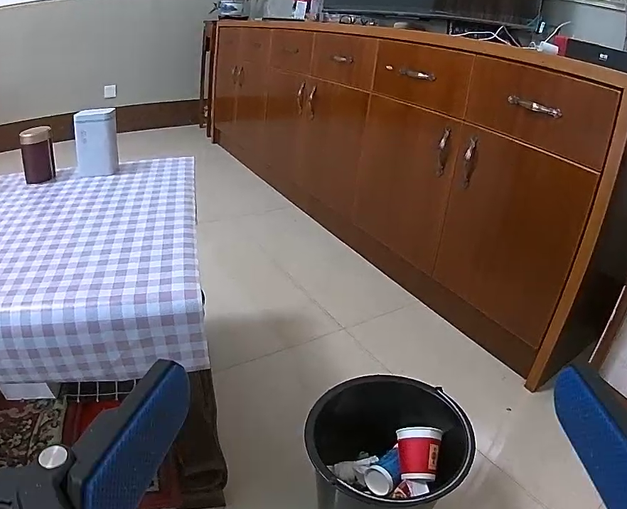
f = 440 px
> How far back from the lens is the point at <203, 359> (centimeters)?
51.0
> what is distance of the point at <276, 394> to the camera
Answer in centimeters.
94.1
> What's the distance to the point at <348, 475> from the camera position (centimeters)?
64.8
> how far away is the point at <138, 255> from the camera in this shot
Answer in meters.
0.538
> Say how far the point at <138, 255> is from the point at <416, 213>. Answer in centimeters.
86.2
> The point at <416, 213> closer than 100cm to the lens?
no
